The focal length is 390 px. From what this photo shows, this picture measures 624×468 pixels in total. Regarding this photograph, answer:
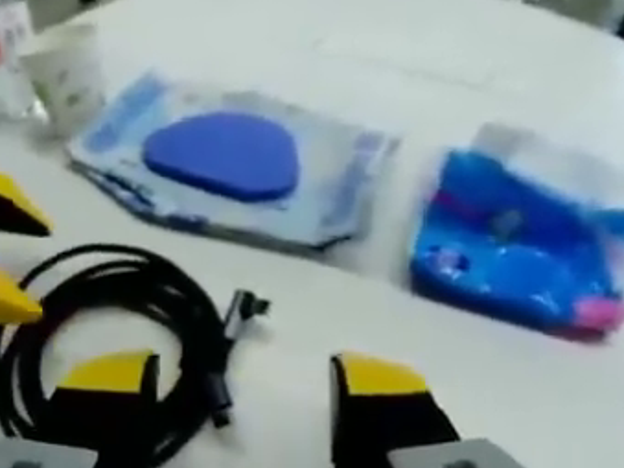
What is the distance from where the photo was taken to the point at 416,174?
0.251m

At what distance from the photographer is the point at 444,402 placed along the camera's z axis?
15.0 centimetres

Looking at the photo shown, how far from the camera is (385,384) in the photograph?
0.094 m

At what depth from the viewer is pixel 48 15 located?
3101 millimetres

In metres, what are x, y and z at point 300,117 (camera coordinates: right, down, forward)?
(-0.007, -0.084, 0.272)

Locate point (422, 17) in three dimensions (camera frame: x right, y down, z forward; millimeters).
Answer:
(183, -317, 513)

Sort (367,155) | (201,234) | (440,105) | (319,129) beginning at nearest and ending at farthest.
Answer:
(201,234)
(367,155)
(319,129)
(440,105)

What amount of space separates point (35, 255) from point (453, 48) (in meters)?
0.479

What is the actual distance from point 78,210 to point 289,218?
0.441ft

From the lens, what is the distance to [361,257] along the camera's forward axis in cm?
20.3

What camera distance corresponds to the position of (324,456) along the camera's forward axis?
134 millimetres

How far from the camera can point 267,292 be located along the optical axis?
0.185 metres

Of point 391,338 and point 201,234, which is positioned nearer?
point 391,338

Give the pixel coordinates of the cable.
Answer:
[113,336]

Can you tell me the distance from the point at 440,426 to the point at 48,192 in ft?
0.874

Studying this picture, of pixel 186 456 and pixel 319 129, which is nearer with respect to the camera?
pixel 186 456

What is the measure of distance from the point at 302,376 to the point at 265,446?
0.112 ft

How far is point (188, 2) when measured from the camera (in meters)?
0.568
